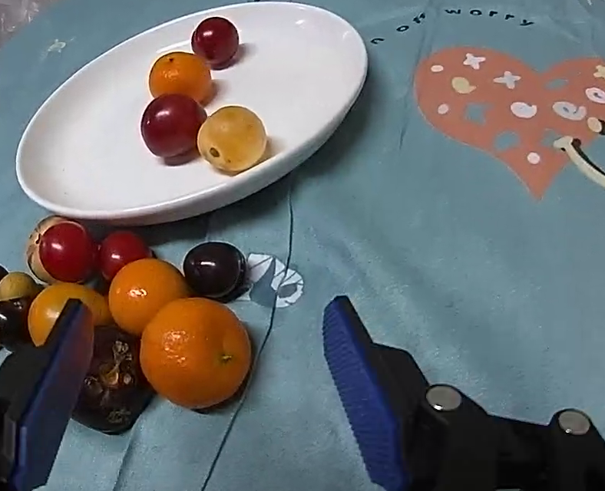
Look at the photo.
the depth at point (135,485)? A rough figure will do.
6 in
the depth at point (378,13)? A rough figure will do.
14 in
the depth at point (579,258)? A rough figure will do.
7 in
